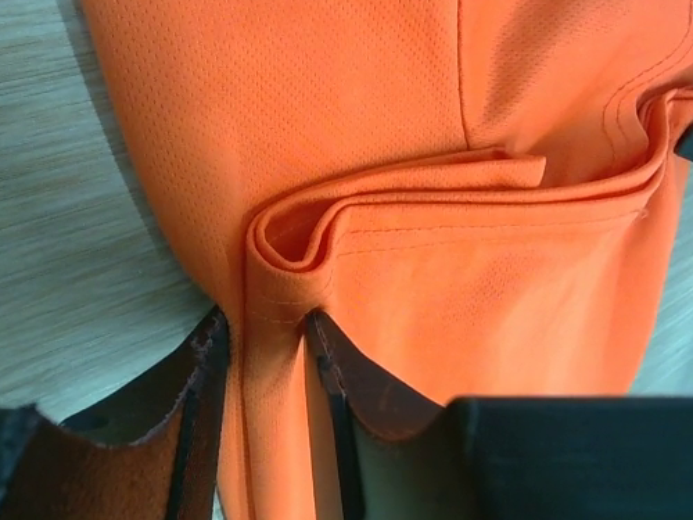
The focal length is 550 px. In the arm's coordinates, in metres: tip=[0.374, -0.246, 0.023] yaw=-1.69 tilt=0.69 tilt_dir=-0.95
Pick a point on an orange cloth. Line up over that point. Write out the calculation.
Orange cloth: pixel (405, 124)
Going straight down, the gripper lands at: (269, 317)
Error right in the picture ≈ 0.048 m
Error up in the picture ≈ 0.046 m
Picture right, in the arm's axes = (cos(yaw), sin(yaw)) = (cos(-1.69), sin(-1.69)) = (-0.119, -0.993)
Picture up, in the arm's axes = (-sin(yaw), cos(yaw)) = (0.993, -0.119)
Move = error right × picture right + error up × picture up = 0.048 × (-0.119, -0.993) + 0.046 × (0.993, -0.119) = (0.040, -0.053) m
New position = tip + move = (0.374, -0.246) + (0.040, -0.053) = (0.414, -0.299) m
Length of the move = √(0.040² + (-0.053)²) = 0.066 m
Lined up before moving (within 0.02 m)? 0.066 ≥ 0.02, so no
